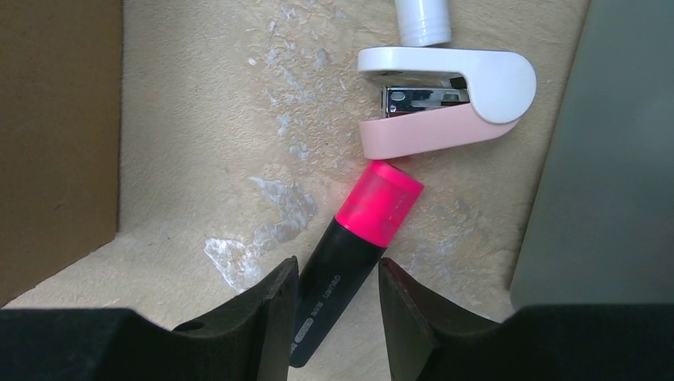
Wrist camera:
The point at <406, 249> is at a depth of 16.7 centimeters.
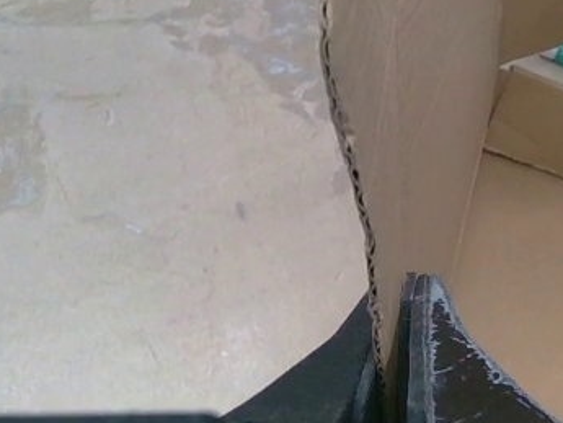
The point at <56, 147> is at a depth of 40.4 centimeters.
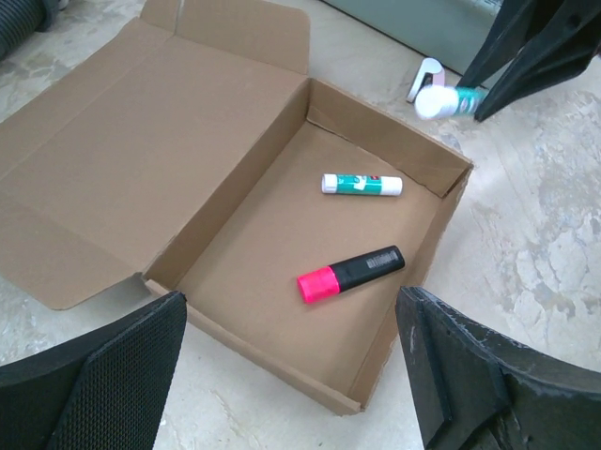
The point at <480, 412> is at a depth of 8.6 centimeters.
